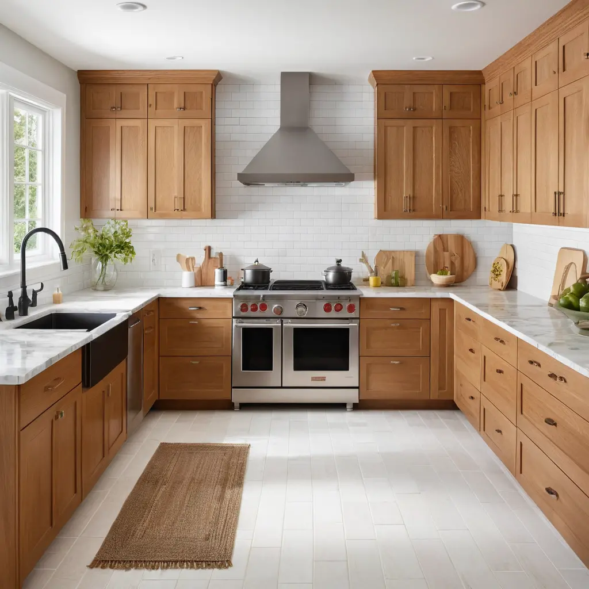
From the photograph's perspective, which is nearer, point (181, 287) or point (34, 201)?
point (34, 201)

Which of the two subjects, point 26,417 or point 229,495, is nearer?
point 26,417

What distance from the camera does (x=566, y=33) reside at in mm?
3613

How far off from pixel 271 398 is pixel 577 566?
2.79 metres

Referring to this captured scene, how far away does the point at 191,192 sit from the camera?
5344mm

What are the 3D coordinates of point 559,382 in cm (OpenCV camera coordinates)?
(119, 40, 288)

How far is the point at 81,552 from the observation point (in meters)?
2.89

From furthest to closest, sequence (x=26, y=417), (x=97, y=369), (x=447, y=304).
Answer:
(x=447, y=304) > (x=97, y=369) > (x=26, y=417)

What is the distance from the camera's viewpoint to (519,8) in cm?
360

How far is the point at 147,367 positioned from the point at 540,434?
2847 mm

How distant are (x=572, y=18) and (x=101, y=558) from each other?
3.64 metres

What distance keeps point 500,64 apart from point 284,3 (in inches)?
78.6

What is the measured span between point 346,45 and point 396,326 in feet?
7.00

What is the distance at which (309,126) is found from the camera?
545 centimetres

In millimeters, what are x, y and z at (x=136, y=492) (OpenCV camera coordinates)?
(-875, 1094, 3537)

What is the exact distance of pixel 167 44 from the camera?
14.5ft

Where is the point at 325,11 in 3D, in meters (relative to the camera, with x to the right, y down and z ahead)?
(0.18, -1.62, 3.67)

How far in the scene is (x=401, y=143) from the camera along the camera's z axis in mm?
5328

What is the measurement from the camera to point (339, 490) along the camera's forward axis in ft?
11.8

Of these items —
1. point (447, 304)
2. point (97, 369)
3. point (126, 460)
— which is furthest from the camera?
point (447, 304)

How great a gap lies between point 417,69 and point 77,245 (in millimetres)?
3042

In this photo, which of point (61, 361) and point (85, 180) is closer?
point (61, 361)

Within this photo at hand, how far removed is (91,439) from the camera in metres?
3.38
